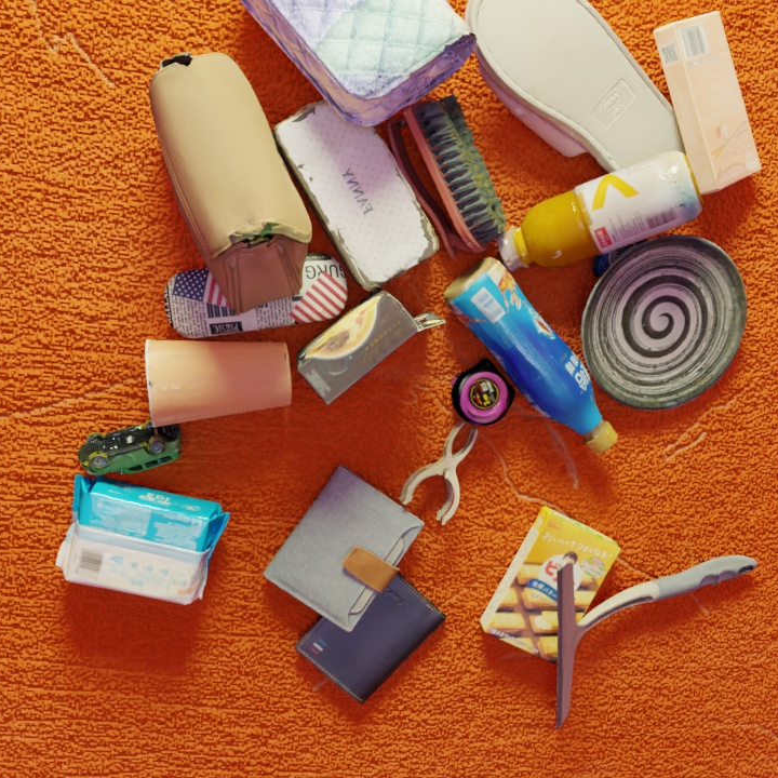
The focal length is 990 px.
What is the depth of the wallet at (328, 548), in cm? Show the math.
Edges: (383, 492), (305, 604)
True size ≈ 13.0 cm
Apparent size = √((383 - 305)² + (604 - 492)²) = 136 px
Depth = focal length × true size / apparent size = 990 × 13.0 / 136 = 94.6 cm
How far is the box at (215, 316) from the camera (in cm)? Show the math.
Edges: (165, 308), (346, 284)
True size ≈ 16.7 cm
Apparent size = √((346 - 165)² + (308 - 284)²) = 183 px
Depth = focal length × true size / apparent size = 990 × 16.7 / 183 = 90.3 cm
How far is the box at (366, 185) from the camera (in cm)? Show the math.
Edges: (307, 105), (404, 273)
True size ≈ 17.5 cm
Apparent size = √((404 - 307)² + (273 - 105)²) = 194 px
Depth = focal length × true size / apparent size = 990 × 17.5 / 194 = 89.3 cm
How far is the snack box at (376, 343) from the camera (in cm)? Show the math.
Edges: (316, 393), (430, 312)
True size ≈ 12.5 cm
Apparent size = √((430 - 316)² + (393 - 312)²) = 140 px
Depth = focal length × true size / apparent size = 990 × 12.5 / 140 = 88.4 cm
